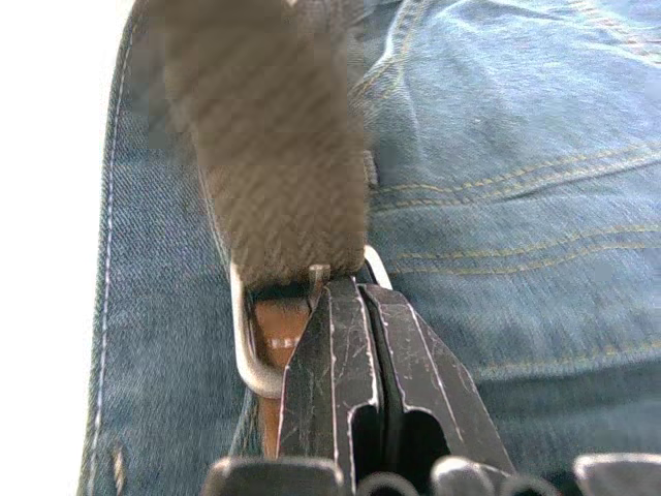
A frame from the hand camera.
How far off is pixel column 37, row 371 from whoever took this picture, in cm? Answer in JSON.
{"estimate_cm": 10.5}
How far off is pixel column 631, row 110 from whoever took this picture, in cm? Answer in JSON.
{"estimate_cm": 17.3}
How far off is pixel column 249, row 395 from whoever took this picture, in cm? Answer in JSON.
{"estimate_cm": 10.0}
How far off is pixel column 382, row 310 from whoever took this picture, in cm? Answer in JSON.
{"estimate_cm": 8.1}
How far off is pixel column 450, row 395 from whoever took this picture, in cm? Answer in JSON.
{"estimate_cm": 6.2}
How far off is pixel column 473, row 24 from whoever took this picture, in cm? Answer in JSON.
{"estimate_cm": 20.4}
